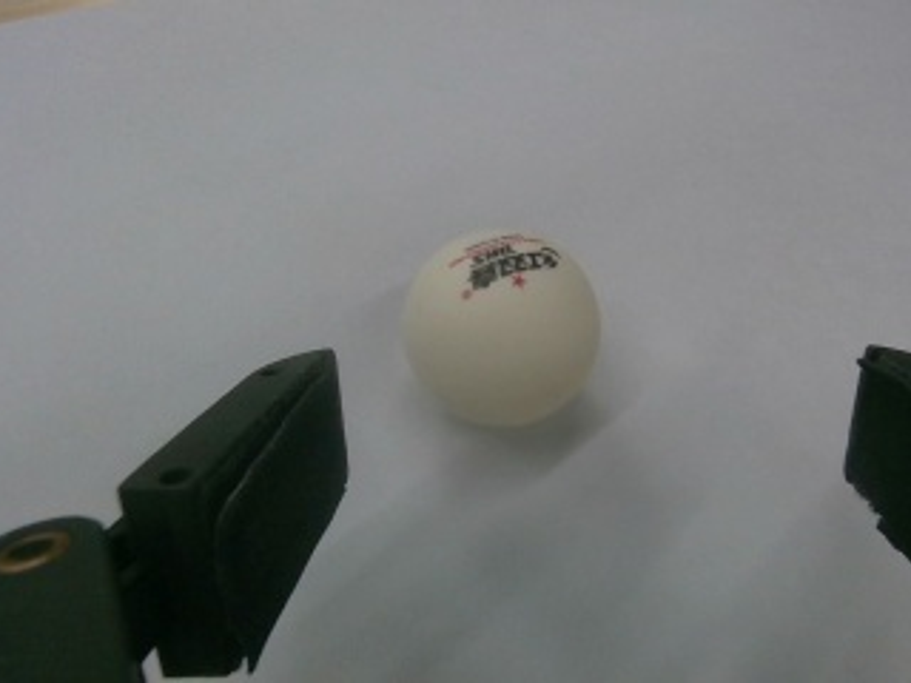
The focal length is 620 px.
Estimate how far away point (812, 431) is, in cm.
13.9
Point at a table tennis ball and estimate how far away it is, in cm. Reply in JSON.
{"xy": [502, 328], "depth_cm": 10.8}
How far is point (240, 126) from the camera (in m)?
0.185
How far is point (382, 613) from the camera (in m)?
0.109
